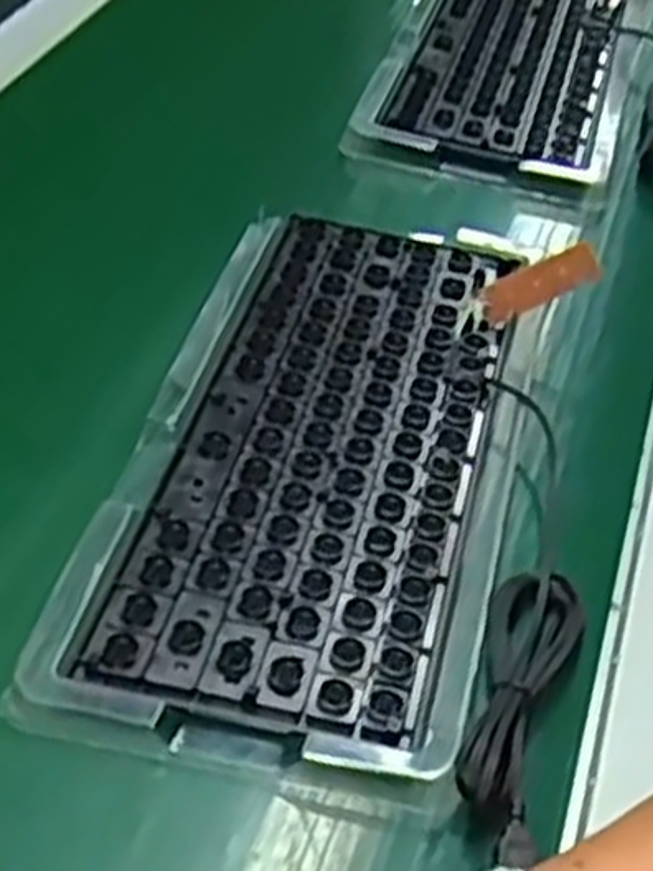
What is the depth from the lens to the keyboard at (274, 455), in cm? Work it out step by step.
Edge pixels: (348, 224), (234, 723)
Actual size across the line of sight ≈ 22.0 cm
Apparent size = √((348 − 234)² + (723 − 224)²) = 512 px
Focal length ≈ 1240 px
Depth = focal length × actual size / apparent size = 1240 × 22.0 / 512 = 53.3 cm
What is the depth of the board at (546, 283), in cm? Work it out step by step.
Edge pixels: (481, 310), (596, 255)
Actual size across the line of sight ≈ 6.1 cm
Apparent size = √((596 − 481)² + (310 − 255)²) = 127 px
Depth = focal length × actual size / apparent size = 1240 × 6.1 / 127 = 59.6 cm
